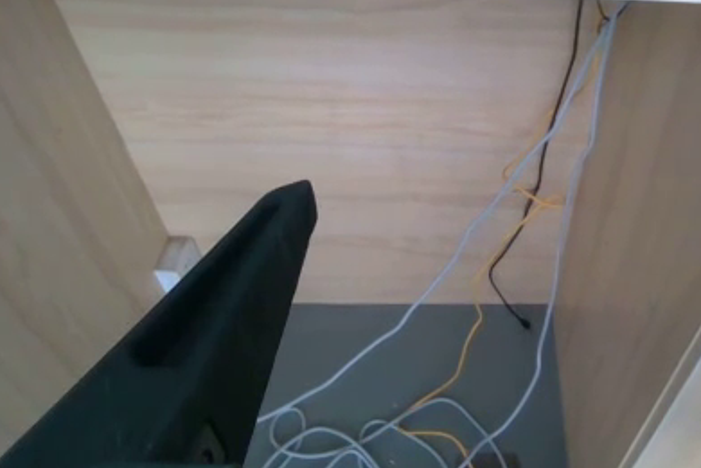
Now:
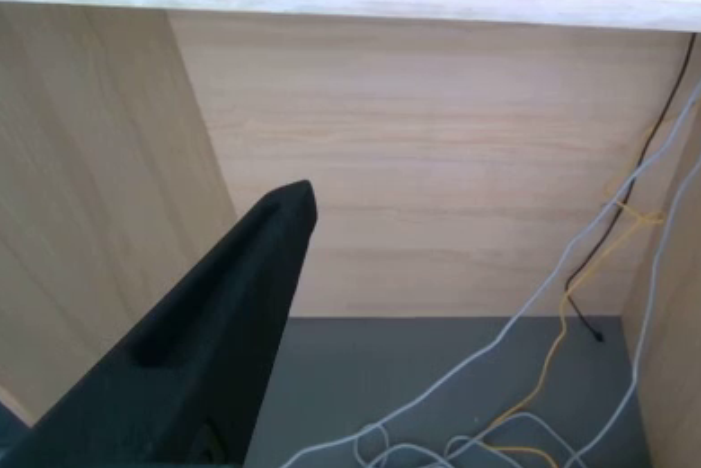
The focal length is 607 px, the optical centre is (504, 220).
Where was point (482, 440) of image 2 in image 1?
[398, 424]
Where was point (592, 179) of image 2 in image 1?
[500, 164]
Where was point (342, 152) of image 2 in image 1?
[246, 135]
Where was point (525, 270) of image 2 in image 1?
[447, 257]
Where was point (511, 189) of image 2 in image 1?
[420, 174]
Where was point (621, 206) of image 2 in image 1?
[523, 191]
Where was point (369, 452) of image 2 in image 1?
[284, 435]
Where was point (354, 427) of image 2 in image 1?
[267, 409]
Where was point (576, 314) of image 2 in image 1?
[500, 301]
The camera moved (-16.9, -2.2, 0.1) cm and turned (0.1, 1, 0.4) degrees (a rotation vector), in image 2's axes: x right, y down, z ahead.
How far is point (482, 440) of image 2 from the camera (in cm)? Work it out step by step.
Match in image 1: (398, 424)
Lens distortion: small
Without the rotation = (398, 424) rotated by (-0.1, -1, -0.4) degrees = (388, 427)
Parallax in x = 388 - 482 = -94 px
Pixels from centre = 388 - 504 = -116 px
Depth = (focal length · move right - pixels from centre · move ahead) / parallax = (607 · (-16.9) - (-116) · 0.1) / (-94) = (-10258.3 - (-11.6)) / (-94) = -10246.7 / (-94) = 109.0 cm
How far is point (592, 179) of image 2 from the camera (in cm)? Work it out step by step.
Match in image 1: (500, 164)
Lens distortion: small
Without the rotation = (500, 164) rotated by (-0.1, -1, -0.4) degrees = (489, 165)
Parallax in x = 489 - 592 = -103 px
Pixels from centre = 489 - 504 = -15 px
Depth = (focal length · move right - pixels from centre · move ahead) / parallax = (607 · (-16.9) - (-15) · 0.1) / (-103) = (-10258.3 - (-1.5)) / (-103) = -10256.8 / (-103) = 99.6 cm
